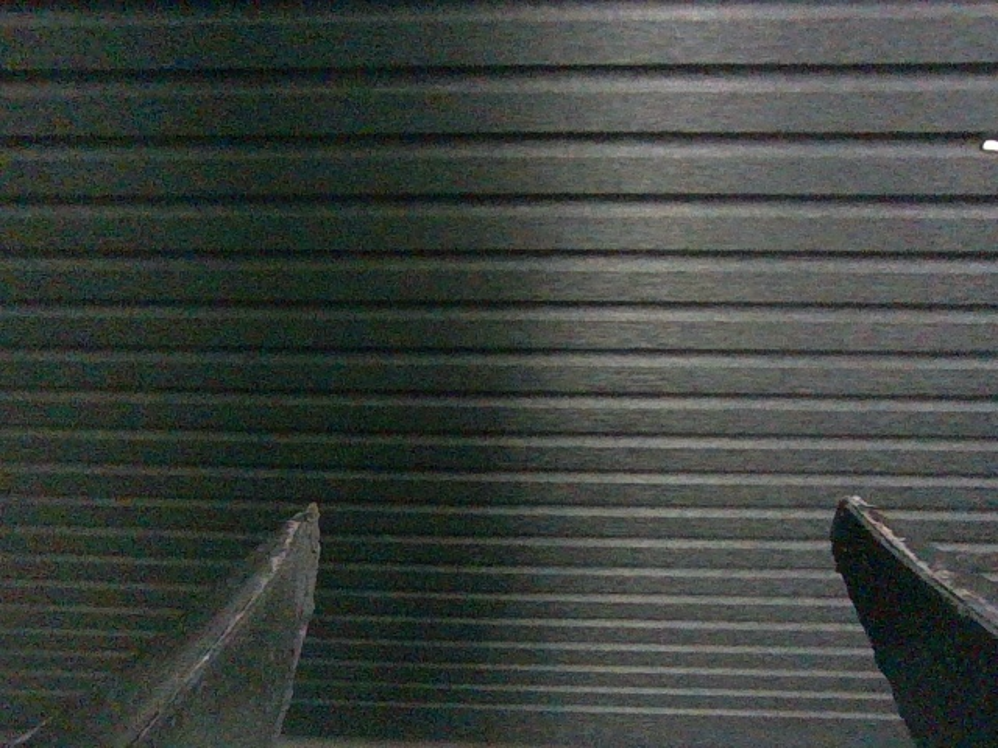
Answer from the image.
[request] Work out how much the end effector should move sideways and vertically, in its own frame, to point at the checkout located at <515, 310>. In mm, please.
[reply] 11 to the left and 41 down
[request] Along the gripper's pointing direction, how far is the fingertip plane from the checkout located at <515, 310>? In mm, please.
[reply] 181
